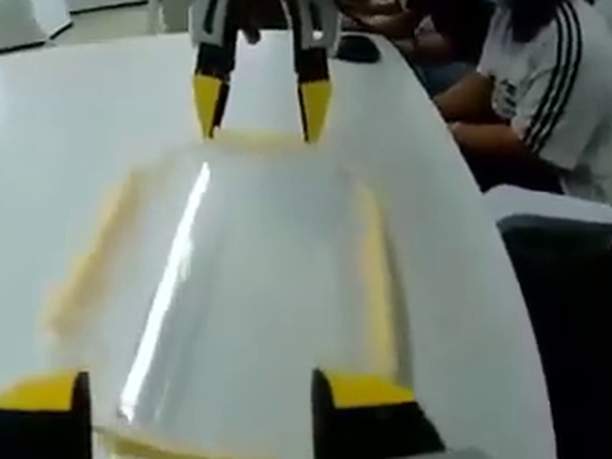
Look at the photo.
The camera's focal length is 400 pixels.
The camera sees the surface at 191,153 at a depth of 38 cm.
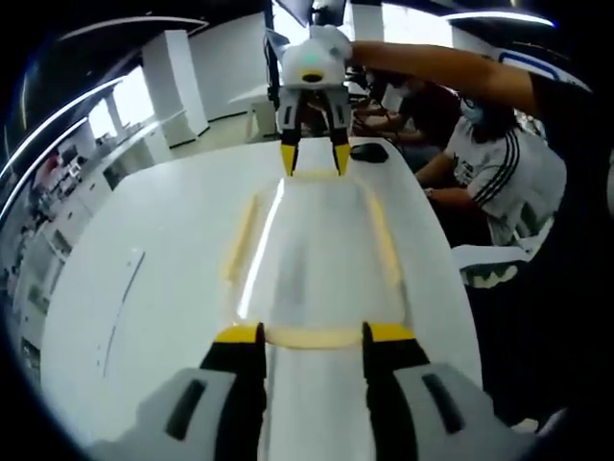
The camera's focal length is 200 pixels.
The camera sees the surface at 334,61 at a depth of 17 cm.
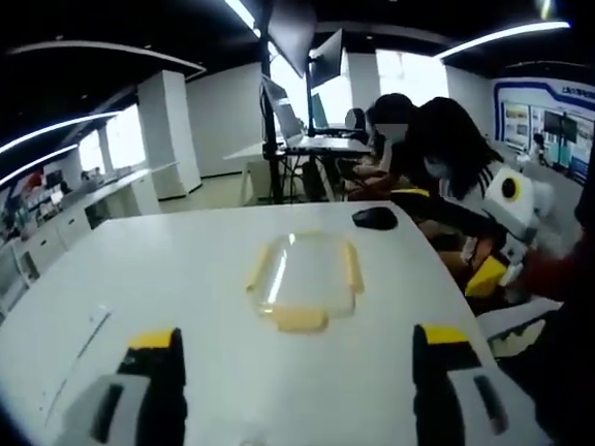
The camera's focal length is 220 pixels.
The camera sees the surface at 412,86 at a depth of 355 cm.
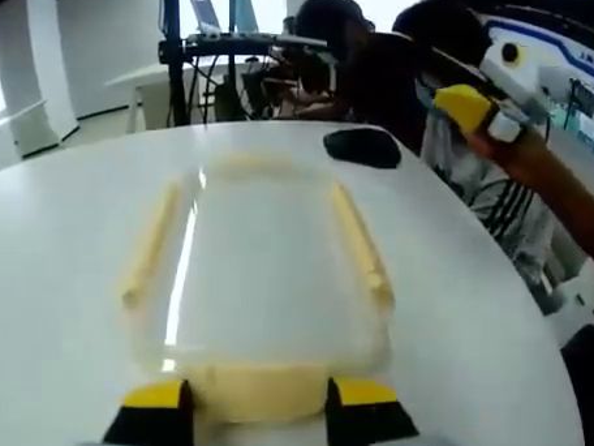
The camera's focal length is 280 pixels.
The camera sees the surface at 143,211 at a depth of 21 cm.
